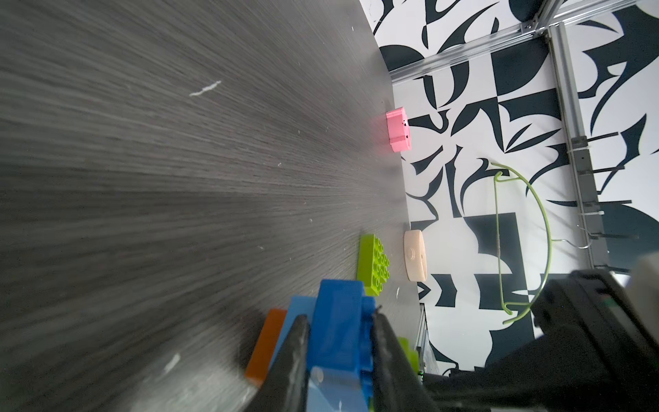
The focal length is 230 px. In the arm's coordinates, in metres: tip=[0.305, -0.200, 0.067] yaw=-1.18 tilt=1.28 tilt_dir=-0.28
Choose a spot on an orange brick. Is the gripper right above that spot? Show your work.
Orange brick: at (267, 342)
Going straight down, the gripper lands at: (238, 323)
Offset right in the picture ≈ 0.012 m
Offset up in the picture ≈ -0.009 m
Picture right, in the arm's axes = (cos(yaw), sin(yaw)) = (cos(-1.18), sin(-1.18)) = (0.381, -0.925)
Picture up, in the arm's axes = (-sin(yaw), cos(yaw)) = (0.925, 0.381)
Move = offset right × picture right + offset up × picture up = 0.012 × (0.381, -0.925) + (-0.009) × (0.925, 0.381) = (-0.004, -0.015) m
Target = tip + move = (0.305, -0.200) + (-0.004, -0.015) = (0.301, -0.215) m
Distance to move = √((-0.004)² + (-0.015)²) = 0.016 m
Lined up (within 0.02 m)? 0.016 < 0.02, so yes
